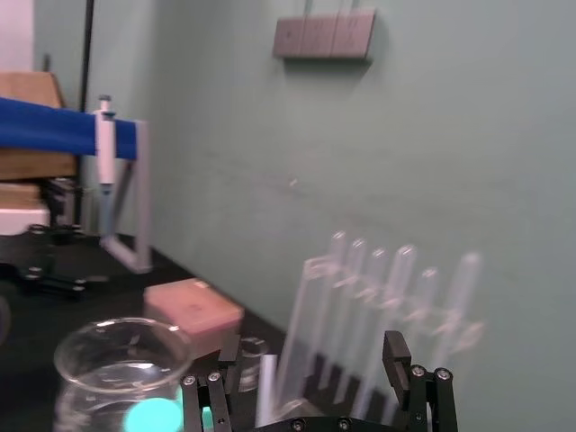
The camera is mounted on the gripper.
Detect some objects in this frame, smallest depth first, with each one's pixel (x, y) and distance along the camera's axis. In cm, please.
1. clear test tube: [464, 282], 26.4 cm
2. clear test tube: [427, 287], 27.5 cm
3. clear test tube: [404, 260], 28.4 cm
4. glass beaker: [122, 374], 29.2 cm
5. clear test tube: [377, 262], 30.4 cm
6. clear test tube: [352, 269], 32.8 cm
7. clear test tube: [292, 371], 37.7 cm
8. small glass beaker: [253, 348], 43.6 cm
9. pink box: [207, 317], 46.3 cm
10. white pipette: [104, 125], 57.3 cm
11. pink box: [354, 30], 72.0 cm
12. pink box: [319, 32], 77.3 cm
13. pink box: [289, 32], 82.6 cm
14. cardboard box: [35, 87], 147.4 cm
15. cardboard box: [12, 195], 148.7 cm

